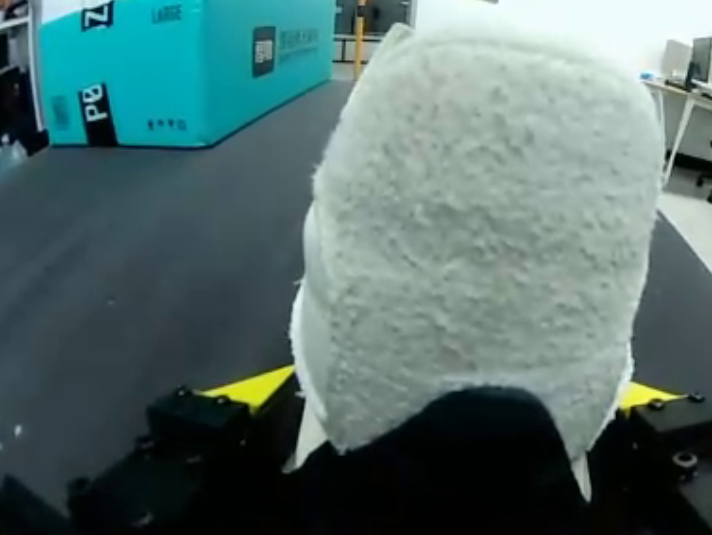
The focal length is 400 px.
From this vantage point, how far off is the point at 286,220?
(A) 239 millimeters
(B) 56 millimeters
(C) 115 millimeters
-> (A)
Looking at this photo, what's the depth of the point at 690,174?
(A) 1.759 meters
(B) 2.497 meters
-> (B)
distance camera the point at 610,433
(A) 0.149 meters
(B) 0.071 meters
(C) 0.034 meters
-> (B)
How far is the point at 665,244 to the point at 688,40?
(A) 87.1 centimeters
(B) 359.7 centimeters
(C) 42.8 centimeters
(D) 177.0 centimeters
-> (B)
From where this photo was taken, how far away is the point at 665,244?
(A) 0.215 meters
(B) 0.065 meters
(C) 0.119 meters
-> (A)
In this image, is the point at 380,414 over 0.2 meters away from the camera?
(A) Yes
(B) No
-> (B)
